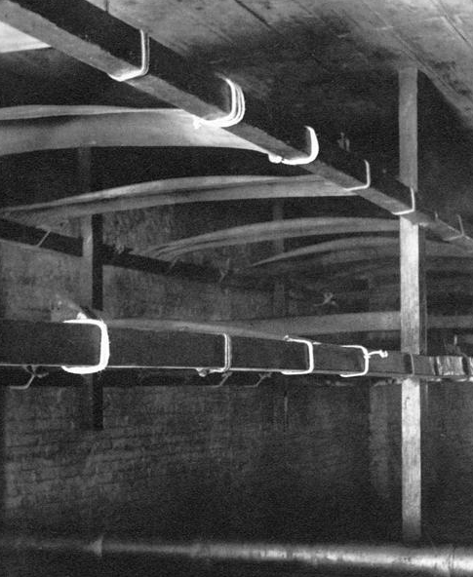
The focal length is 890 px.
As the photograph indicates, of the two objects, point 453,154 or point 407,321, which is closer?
point 407,321

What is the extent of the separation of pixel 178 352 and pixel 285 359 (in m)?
0.52

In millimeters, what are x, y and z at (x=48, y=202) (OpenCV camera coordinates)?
(-809, -371, 3809)

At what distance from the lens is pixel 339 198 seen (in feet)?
20.5

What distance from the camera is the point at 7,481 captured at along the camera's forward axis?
171 inches

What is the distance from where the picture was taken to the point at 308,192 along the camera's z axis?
3.27 meters

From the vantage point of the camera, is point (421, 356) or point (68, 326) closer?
point (68, 326)

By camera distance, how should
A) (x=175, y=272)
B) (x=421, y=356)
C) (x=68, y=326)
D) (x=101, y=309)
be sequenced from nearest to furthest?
(x=68, y=326) → (x=421, y=356) → (x=101, y=309) → (x=175, y=272)

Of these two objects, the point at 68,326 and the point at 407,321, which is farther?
the point at 407,321

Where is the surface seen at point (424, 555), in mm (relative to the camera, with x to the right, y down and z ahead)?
(665, 944, 3197)

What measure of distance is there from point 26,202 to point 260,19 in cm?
186

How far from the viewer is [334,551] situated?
3273 millimetres

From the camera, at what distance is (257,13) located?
3.08 metres

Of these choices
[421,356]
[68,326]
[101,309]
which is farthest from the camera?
[101,309]

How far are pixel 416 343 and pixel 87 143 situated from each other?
183 centimetres

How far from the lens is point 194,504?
596 cm

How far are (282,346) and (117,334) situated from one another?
803 millimetres

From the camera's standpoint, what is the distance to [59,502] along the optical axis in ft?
15.4

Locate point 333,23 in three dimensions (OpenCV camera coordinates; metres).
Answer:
(0.34, -0.93, 3.18)

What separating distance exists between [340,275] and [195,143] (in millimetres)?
4283

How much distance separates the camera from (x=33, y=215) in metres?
3.95

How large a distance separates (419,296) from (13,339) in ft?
7.13

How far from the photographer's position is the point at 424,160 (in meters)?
4.70
